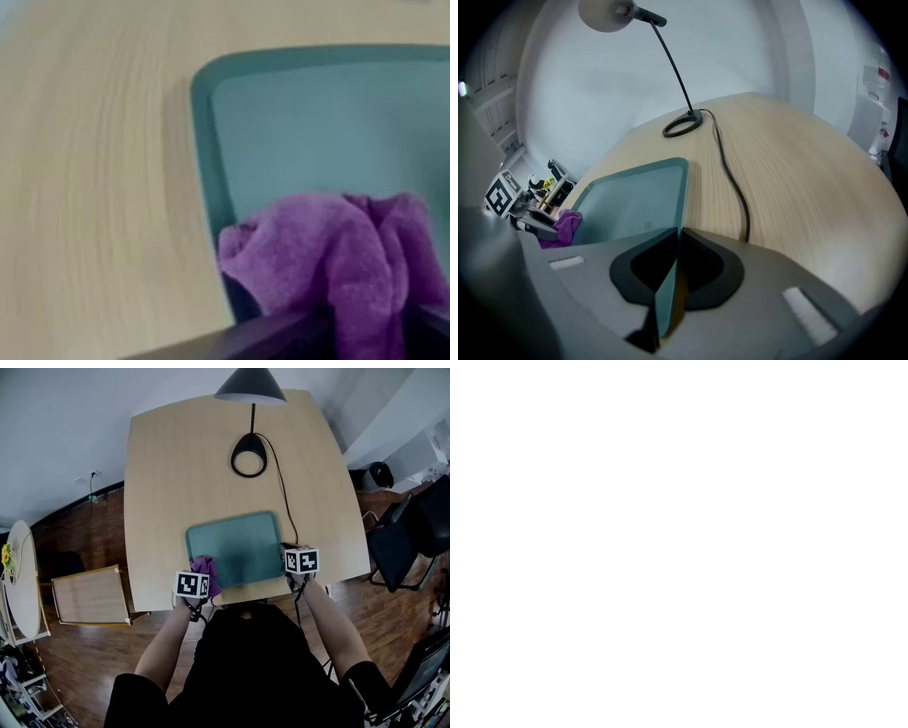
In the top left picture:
### quick check: the purple cloth at 336,266 or the surface at 398,68 closer to cam?
Should be the purple cloth at 336,266.

### Estimate how far from the lens the surface at 336,297 is. Measure in m.
Estimated at 0.09 m.

### I'm wondering how far the purple cloth at 336,266 is from the surface at 398,68. Measure in m.
Approximately 0.19 m.

### Based on this photo, what's the distance between the surface at 118,196 and the surface at 421,60 (m)?
About 0.27 m.

### what is distance of the surface at 118,196 to the camera
Measure in m.
I'd estimate 0.16 m.

